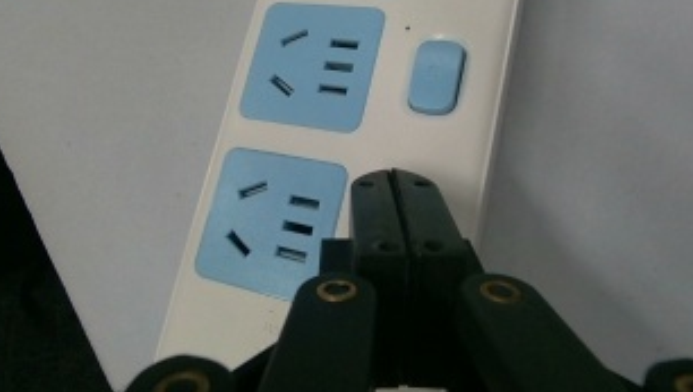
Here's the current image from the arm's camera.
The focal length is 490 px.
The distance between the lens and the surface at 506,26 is 115 millimetres.
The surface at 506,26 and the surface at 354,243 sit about 70 millimetres from each other.
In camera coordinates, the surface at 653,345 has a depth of 121 millimetres.
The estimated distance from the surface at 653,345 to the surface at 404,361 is 80 millimetres.
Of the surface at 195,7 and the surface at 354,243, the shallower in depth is the surface at 354,243.
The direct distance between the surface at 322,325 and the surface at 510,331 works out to 23 millimetres.
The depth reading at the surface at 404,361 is 76 millimetres.
